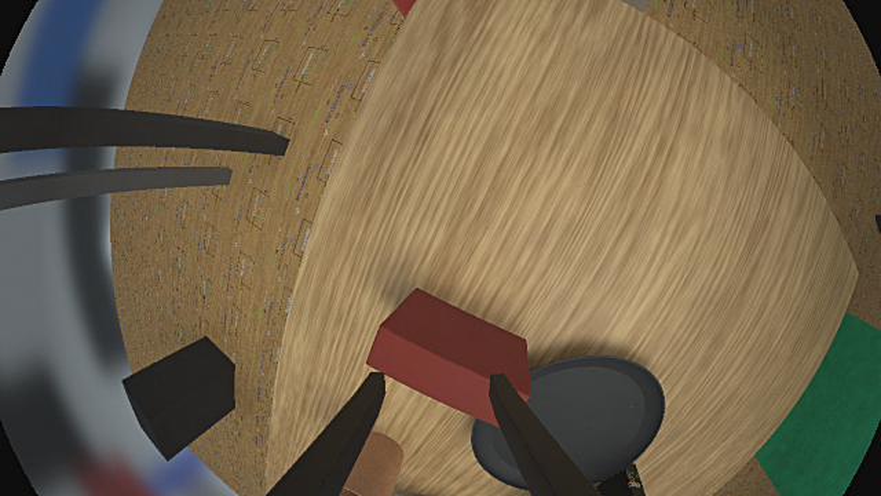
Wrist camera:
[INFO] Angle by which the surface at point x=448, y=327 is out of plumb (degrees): 0
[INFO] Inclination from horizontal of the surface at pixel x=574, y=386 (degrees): 0
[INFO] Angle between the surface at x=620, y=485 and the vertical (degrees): 0
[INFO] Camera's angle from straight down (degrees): 16
